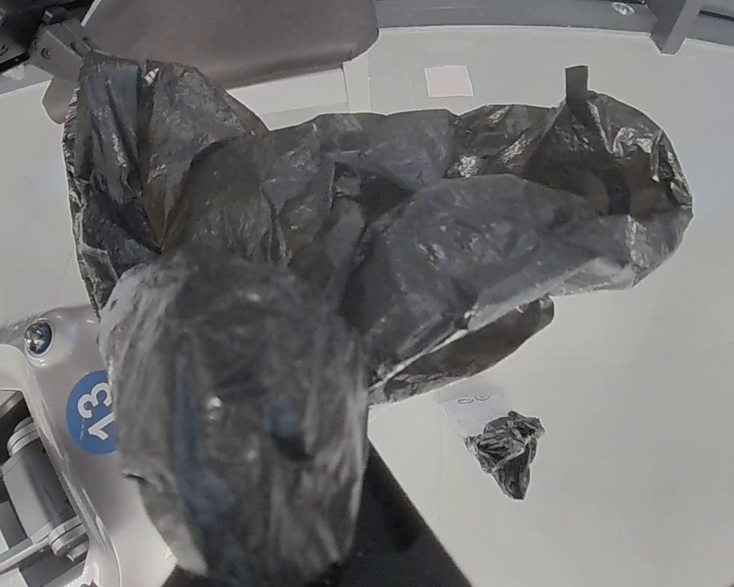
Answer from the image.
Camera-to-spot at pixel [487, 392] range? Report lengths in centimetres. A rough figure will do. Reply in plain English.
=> Seen from the camera, the spot at pixel [487, 392] lies at a depth of 62 cm.
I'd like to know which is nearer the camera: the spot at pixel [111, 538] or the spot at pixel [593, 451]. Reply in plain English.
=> The nearer to the camera, of the spot at pixel [111, 538] and the spot at pixel [593, 451], is the spot at pixel [111, 538].
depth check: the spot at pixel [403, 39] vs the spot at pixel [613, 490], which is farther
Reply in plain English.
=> Comparing how far the spot at pixel [403, 39] and the spot at pixel [613, 490] are from the camera, the farther is the spot at pixel [403, 39].
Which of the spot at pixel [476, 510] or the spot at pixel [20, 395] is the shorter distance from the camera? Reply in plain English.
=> Between the spot at pixel [476, 510] and the spot at pixel [20, 395], the one more in the foreground is the spot at pixel [20, 395].
